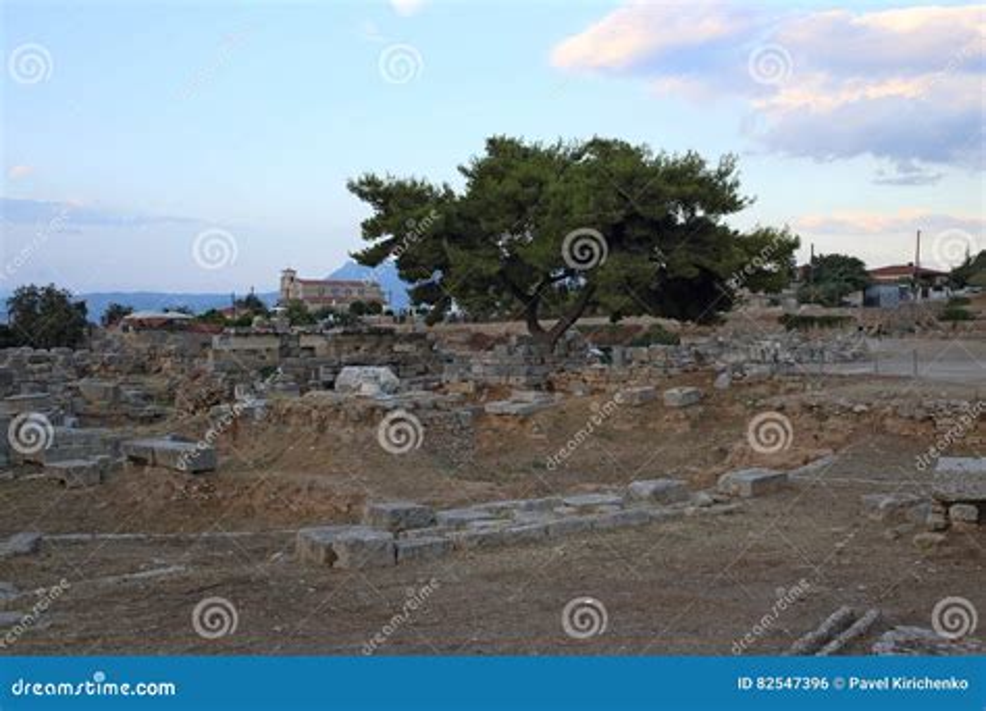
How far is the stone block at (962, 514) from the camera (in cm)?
915.6
